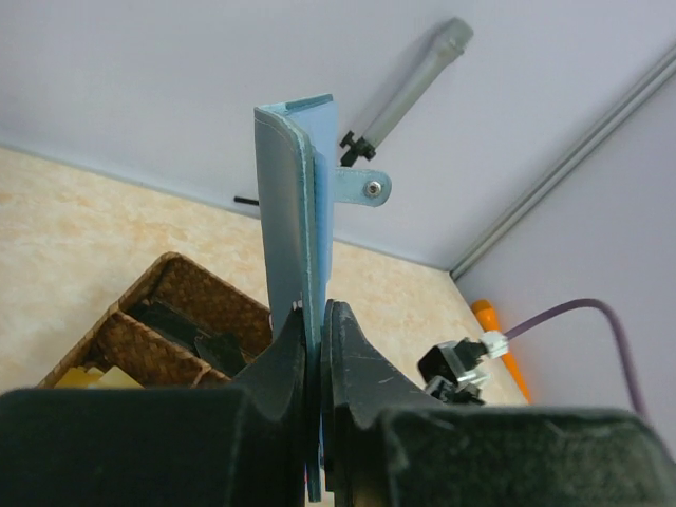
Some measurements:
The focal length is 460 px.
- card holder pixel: column 296, row 211
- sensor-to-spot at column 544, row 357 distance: 91 cm
